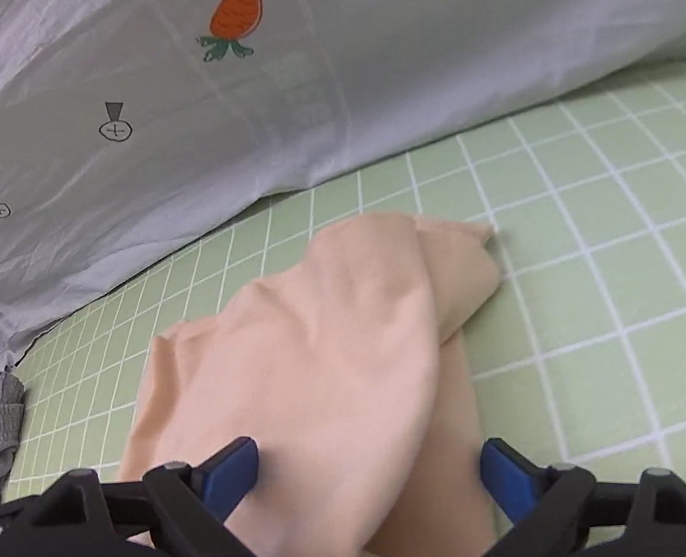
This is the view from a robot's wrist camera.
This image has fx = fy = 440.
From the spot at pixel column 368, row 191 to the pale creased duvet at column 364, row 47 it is 4 in.
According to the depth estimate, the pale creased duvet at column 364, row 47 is 10 in from the camera.
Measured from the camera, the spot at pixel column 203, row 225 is 15 in away.
